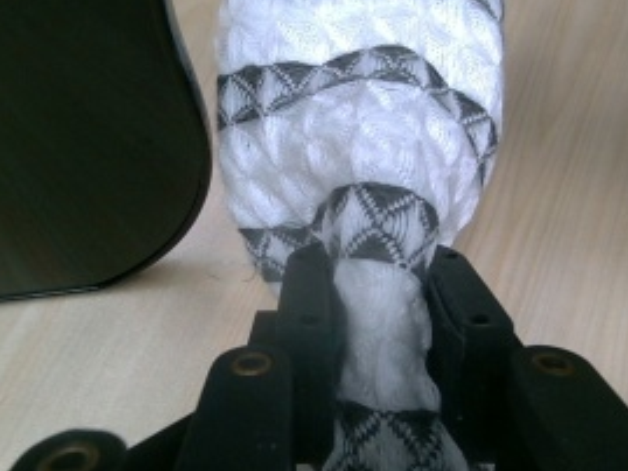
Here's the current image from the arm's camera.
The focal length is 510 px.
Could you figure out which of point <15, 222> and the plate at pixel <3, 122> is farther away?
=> Point <15, 222>.
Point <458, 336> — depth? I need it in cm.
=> Approx. 7.1 cm.
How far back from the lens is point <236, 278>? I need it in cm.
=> Approx. 19.9 cm.
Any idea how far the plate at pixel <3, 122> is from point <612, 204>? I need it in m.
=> Approx. 0.239 m.
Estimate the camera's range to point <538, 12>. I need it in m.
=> Approx. 0.268 m.
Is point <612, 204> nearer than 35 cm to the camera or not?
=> Yes.
